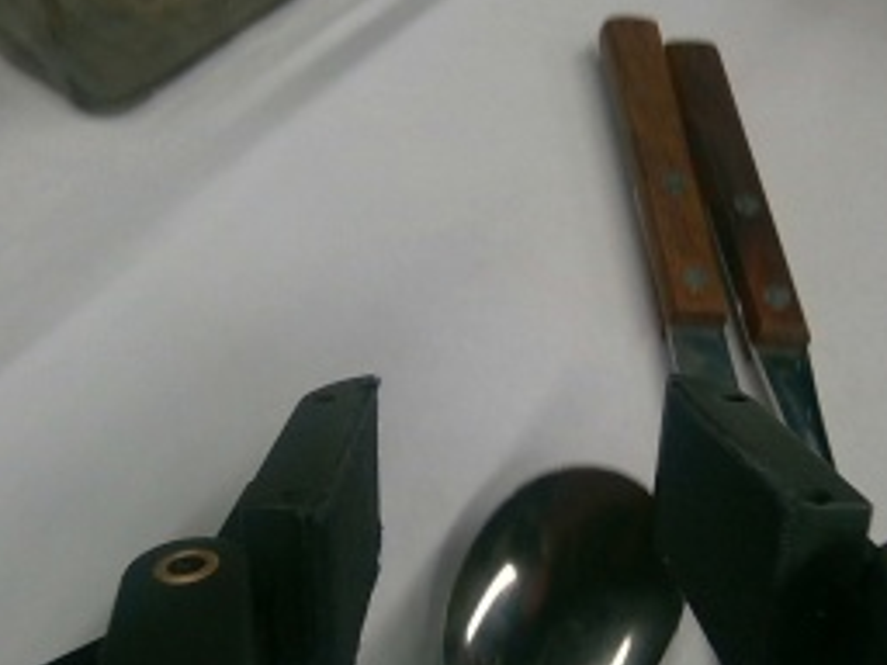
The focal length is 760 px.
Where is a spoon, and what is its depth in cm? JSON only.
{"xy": [563, 600], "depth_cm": 10.4}
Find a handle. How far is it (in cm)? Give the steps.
Location: (666, 188)
Endpoints: (633, 179), (687, 166)
Span in pixels = sqrt((687 - 633)**2 + (179 - 166)**2) = 56 px
Physical span ~ 1.3 cm
Depth = focal length * physical span / span in pixels = 760 * 1.3 / 56 = 17.6 cm
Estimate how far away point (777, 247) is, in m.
0.168
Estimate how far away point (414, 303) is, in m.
0.162
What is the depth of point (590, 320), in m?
0.165
